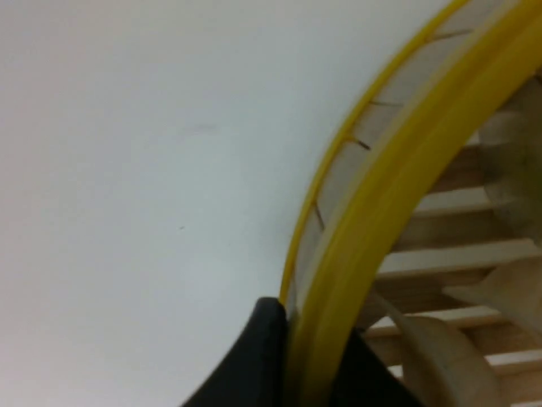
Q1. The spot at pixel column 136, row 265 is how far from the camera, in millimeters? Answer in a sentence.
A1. From where the picture was taken, the spot at pixel column 136, row 265 is about 232 mm away.

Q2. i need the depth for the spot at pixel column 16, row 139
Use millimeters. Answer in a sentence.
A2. Along the camera's viewing axis, the spot at pixel column 16, row 139 is 229 mm out.

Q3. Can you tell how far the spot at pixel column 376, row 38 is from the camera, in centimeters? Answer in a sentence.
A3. Looking through the camera, the spot at pixel column 376, row 38 is about 21.2 cm away.

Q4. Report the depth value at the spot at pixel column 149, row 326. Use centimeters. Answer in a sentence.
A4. The spot at pixel column 149, row 326 appears at a camera distance of 23.5 cm.

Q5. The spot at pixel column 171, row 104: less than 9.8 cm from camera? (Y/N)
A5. N

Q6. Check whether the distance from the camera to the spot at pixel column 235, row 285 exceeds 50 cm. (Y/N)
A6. N

